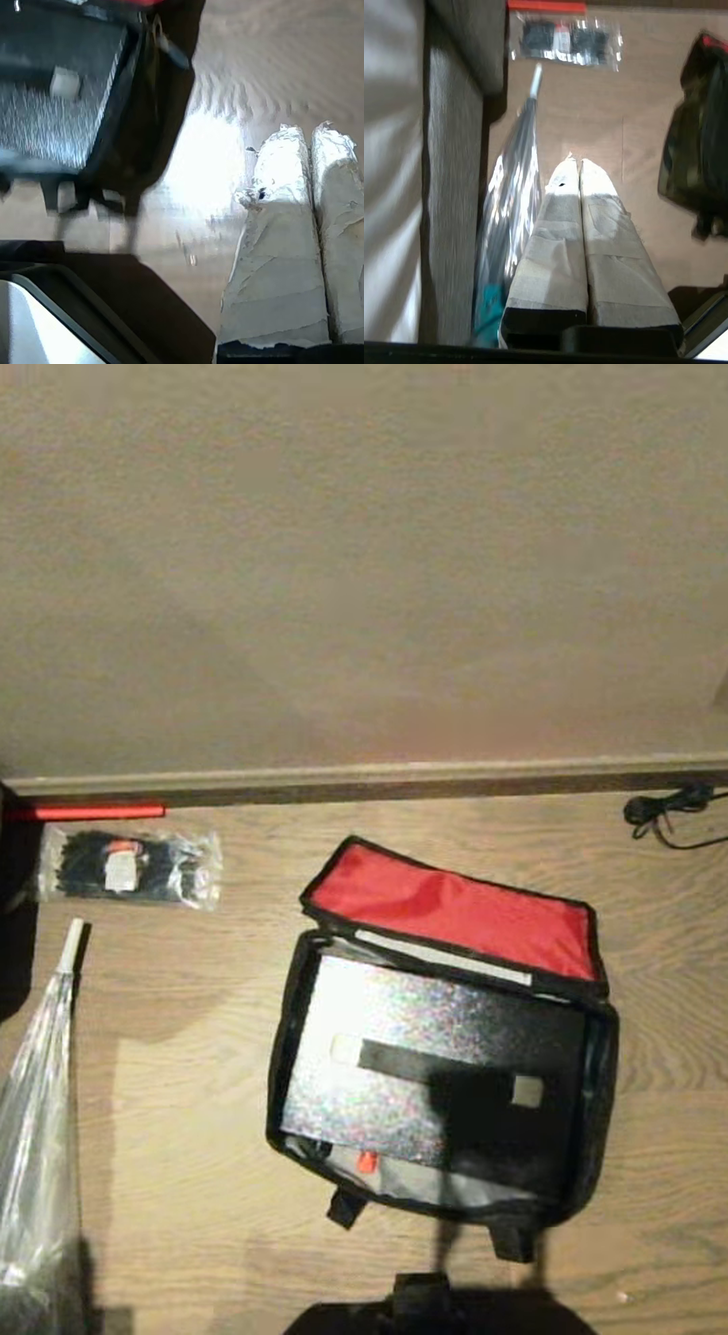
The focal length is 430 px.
Camera distance of point (301, 65), in mm? Number only.
=> 588
Compute the depth of point (217, 226) in camera coordinates. Report lengths in mm. Number only.
=> 607
I need to know which of point (117, 80) and point (191, 261) is farther from the camera.
=> point (191, 261)
Less than 1000 millimetres from the camera: is that where point (239, 122) is? Yes or no?
=> yes
Guess how far point (82, 197) is from the lens. Report lengths in mm. Number only.
=> 570
What's the camera depth reading for point (149, 200), in mm? Number only.
=> 631
